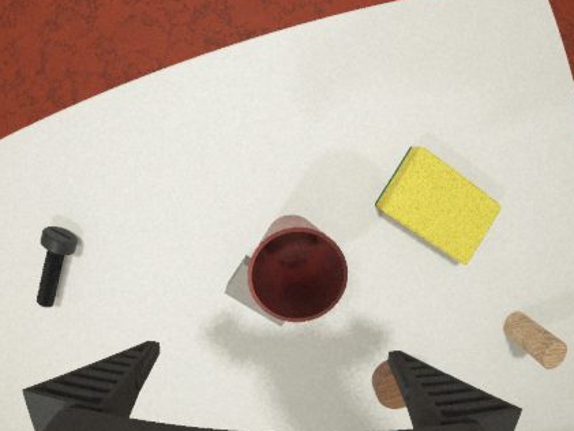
Q1. Looking at this photo, what's the depth of the cup at column 296, row 270? Answer in meters.
A1. 0.368

Q2. Range to pixel column 45, row 145? Answer in meters.
A2. 0.363

Q3. What depth would a depth sensor at the camera report for the cylinder at column 386, row 388? Answer in meters.
A3. 0.391

Q4. please estimate depth for the bolt at column 56, row 248
Answer in meters.
A4. 0.345

Q5. Guess how far the sponge at column 438, row 203 is from the lens. Answer in meters.
A5. 0.353

Q6. Can you tell how far pixel column 503, row 17 is from the camera? Answer in meters.
A6. 0.354

